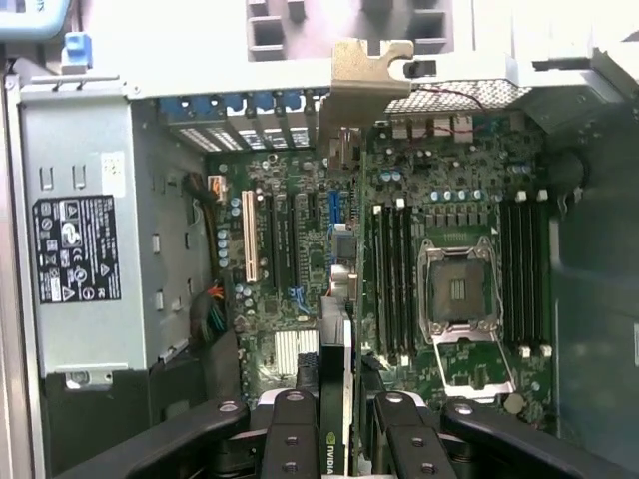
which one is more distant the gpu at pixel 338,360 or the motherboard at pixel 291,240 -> Probably the motherboard.
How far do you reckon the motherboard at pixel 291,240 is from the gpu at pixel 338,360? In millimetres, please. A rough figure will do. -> That's roughly 256 millimetres.
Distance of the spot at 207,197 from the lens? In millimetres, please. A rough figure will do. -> The depth is 325 millimetres.
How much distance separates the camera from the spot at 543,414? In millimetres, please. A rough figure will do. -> 384 millimetres from the camera.
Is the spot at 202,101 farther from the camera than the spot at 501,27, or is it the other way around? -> That would be the spot at 501,27.
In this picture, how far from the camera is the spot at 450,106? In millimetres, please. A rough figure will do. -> I'd estimate 330 millimetres.
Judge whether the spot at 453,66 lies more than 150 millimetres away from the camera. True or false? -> true
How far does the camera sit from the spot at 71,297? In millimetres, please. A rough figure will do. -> It's 237 millimetres away.
